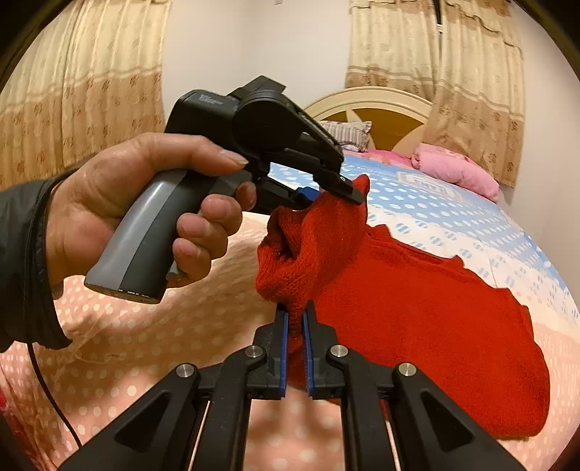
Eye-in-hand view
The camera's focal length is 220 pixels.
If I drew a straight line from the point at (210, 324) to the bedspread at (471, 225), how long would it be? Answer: ~65.2 centimetres
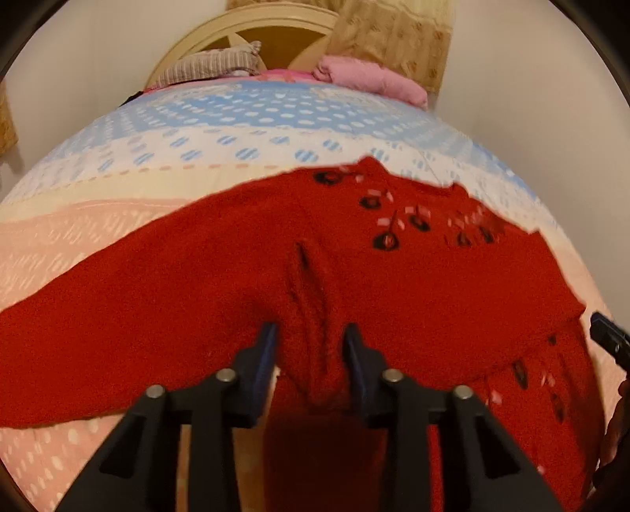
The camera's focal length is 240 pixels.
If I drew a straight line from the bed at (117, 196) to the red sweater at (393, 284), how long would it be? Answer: ~28.2 centimetres
